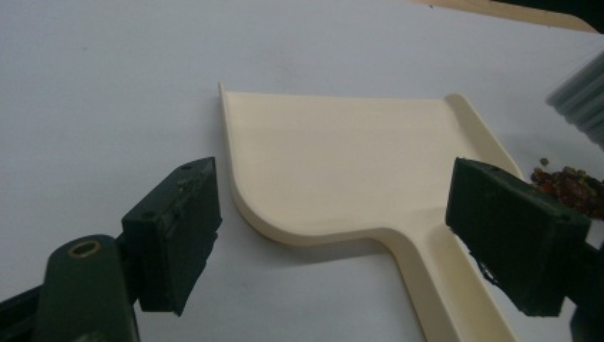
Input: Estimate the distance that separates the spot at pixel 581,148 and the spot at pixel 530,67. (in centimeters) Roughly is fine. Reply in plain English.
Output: The spot at pixel 530,67 lies at a distance from the spot at pixel 581,148 of about 12 cm.
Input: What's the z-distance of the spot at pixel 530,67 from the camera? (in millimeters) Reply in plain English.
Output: From the lens, the spot at pixel 530,67 is about 336 mm away.
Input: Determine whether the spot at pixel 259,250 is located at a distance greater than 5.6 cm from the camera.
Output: Yes.
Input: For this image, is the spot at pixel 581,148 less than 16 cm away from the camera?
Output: No.
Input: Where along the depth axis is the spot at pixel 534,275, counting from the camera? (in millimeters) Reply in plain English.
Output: The spot at pixel 534,275 sits 69 mm from the camera.
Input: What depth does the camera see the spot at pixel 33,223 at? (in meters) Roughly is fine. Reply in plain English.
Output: The distance from the camera to the spot at pixel 33,223 is 0.12 m.
